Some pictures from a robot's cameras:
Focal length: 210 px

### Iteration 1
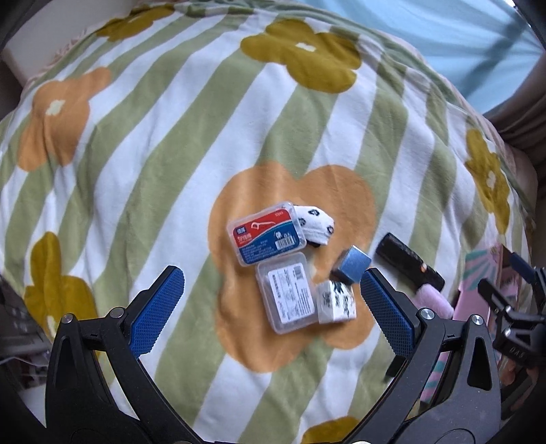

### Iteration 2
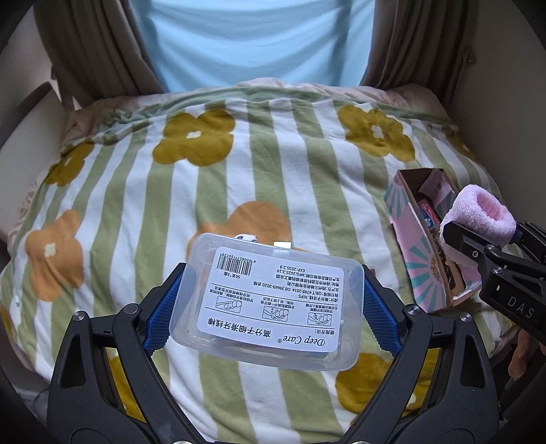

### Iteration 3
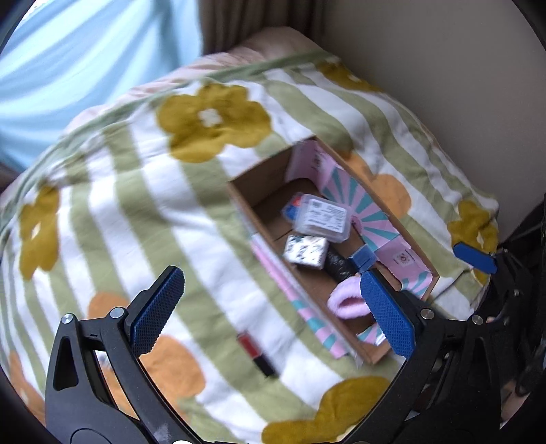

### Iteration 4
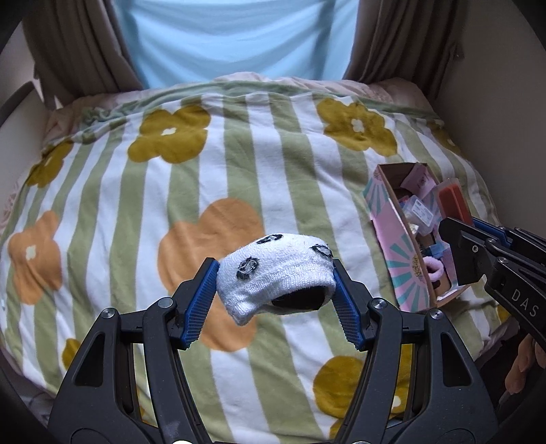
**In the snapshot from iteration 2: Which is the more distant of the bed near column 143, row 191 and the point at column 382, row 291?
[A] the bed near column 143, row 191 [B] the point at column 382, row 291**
A

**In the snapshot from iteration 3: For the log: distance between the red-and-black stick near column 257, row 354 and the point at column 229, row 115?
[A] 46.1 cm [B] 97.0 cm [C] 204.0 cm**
A

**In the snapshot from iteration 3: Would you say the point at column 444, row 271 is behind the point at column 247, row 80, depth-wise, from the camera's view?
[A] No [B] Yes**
A

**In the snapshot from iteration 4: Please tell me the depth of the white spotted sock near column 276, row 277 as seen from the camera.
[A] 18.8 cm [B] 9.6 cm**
B

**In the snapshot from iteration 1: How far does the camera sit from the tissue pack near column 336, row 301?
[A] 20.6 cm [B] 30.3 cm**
A

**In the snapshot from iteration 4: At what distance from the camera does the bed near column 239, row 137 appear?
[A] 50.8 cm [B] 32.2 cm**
A

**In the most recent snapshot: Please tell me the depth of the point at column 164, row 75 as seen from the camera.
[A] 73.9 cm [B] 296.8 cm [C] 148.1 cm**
A

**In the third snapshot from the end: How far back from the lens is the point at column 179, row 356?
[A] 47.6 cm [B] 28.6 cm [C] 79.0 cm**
B

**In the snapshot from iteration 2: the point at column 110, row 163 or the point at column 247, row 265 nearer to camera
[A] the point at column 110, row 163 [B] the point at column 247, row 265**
B

